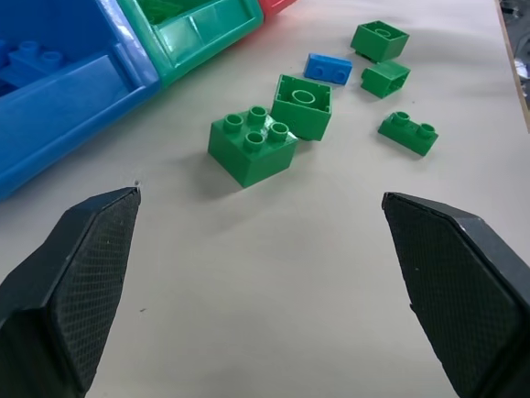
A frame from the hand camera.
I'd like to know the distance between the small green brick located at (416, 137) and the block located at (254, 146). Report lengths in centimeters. Best guess: 11.4 centimeters.
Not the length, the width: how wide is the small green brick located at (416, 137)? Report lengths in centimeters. 1.5 centimeters
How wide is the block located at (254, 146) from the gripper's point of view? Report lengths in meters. That'd be about 0.040 meters.
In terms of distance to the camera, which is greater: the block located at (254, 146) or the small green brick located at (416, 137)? The small green brick sits farther back.
